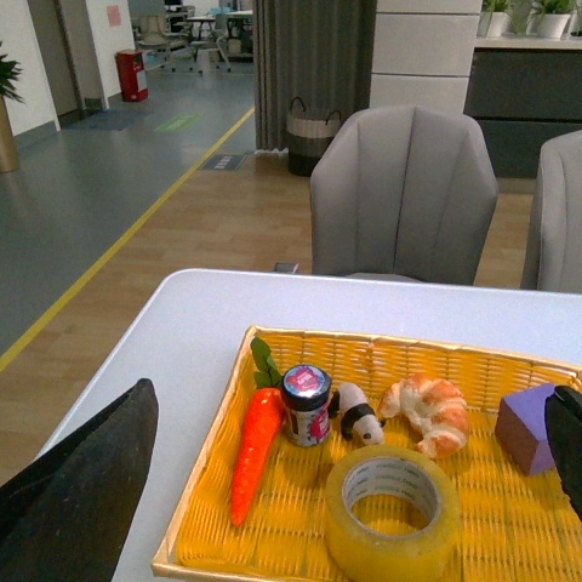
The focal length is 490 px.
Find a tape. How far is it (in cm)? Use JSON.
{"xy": [380, 469], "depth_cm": 43.7}
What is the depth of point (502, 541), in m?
0.419
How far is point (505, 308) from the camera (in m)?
0.762
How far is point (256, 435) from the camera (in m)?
0.474
